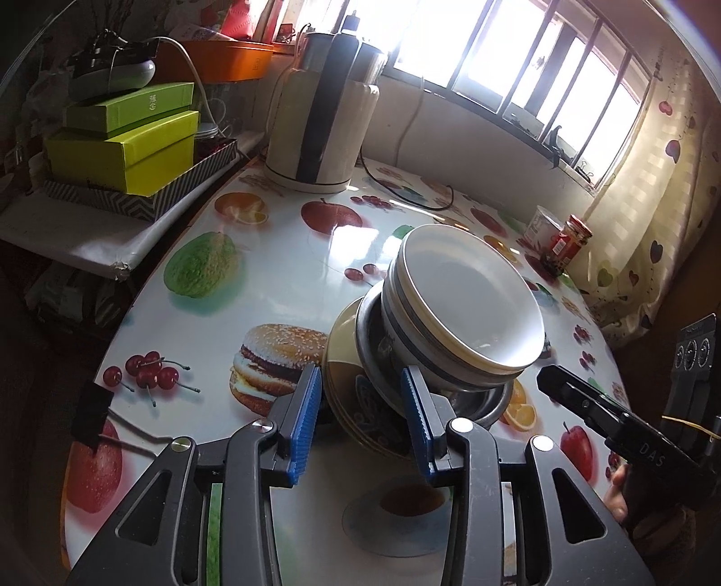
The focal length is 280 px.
(1) Which object lies further away from the lens, the metal dish located at (374,361) or the white cup located at (540,226)? Tell me briefly.
Solution: The white cup.
(2) Give the depth of the cream electric kettle located at (319,117) relative to the camera. Report lengths in centimeters. Tell me briefly.
Solution: Looks like 29.1 cm.
(3) depth check: the red-lidded jar located at (568,244) vs pixel (377,365), which is farther
Tell me briefly.
Solution: Farther: the red-lidded jar located at (568,244)
(4) I want to know how far pixel (204,126) is from the camera. Report lengths in centimeters. Tell me briefly.
Solution: Roughly 33.6 cm from the viewpoint.
(5) what depth is pixel (459,92) at
Report lengths in centimeters. Tell me briefly.
Solution: Around 47.1 cm.
